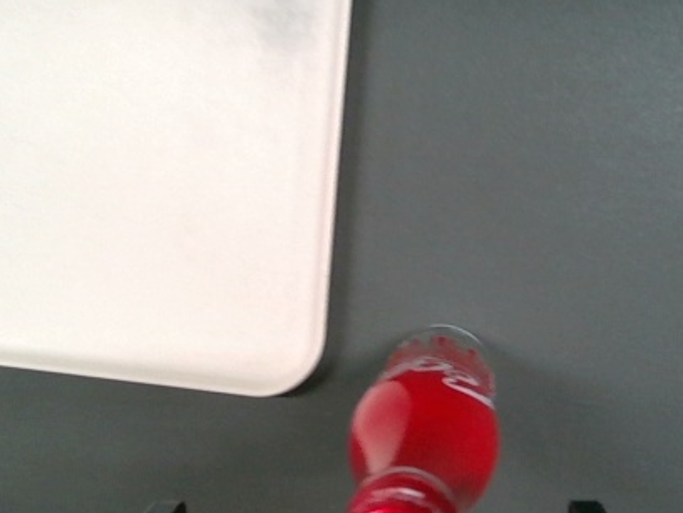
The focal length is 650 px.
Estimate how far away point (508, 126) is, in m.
0.312
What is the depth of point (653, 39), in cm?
30.4
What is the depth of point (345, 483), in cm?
33.2
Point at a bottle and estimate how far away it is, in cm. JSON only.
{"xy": [424, 443], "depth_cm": 19.2}
